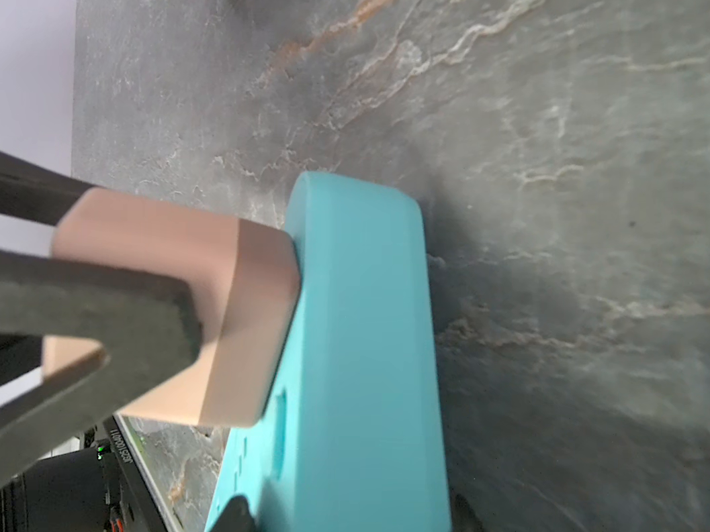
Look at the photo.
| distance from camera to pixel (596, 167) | 9.4 cm. |
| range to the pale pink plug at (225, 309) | 8.8 cm. |
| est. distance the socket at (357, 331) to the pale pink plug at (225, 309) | 2.6 cm. |
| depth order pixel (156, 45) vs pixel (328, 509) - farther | Pixel (156, 45). |
